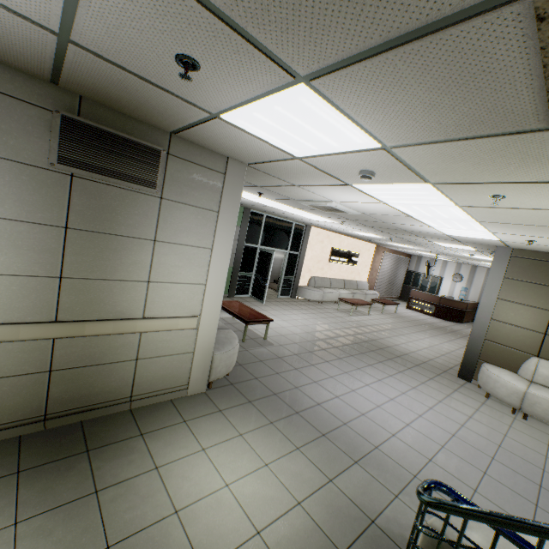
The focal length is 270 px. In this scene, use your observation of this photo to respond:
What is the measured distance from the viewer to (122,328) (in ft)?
10.1

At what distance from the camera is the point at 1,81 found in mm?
2145

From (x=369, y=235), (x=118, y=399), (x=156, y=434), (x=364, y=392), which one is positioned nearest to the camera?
(x=156, y=434)

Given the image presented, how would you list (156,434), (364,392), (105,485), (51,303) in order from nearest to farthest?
(105,485), (51,303), (156,434), (364,392)

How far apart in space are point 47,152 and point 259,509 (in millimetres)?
3690

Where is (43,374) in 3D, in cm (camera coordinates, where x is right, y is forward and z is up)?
(-232, 275, -100)

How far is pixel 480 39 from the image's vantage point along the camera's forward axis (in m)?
1.04

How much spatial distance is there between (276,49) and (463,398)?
685cm

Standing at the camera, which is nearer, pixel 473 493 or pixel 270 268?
pixel 473 493

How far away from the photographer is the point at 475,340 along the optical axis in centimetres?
655

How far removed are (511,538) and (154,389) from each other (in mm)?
3544

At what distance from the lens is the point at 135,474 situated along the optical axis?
2.56 meters

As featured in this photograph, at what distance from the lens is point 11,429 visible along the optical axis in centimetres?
267

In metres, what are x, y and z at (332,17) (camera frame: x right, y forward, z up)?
(0.23, 1.08, 1.01)

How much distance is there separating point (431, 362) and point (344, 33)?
8208mm

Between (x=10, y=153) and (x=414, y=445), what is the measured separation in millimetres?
5554

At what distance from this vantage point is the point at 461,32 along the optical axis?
1.03m

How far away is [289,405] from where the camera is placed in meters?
4.16

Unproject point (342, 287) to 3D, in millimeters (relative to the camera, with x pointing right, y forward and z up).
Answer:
(3529, 14203, -688)

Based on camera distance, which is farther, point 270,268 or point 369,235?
point 369,235

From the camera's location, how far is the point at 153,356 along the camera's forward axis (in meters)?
3.46

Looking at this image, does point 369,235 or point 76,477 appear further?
point 369,235

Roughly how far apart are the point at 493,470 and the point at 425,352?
196 inches
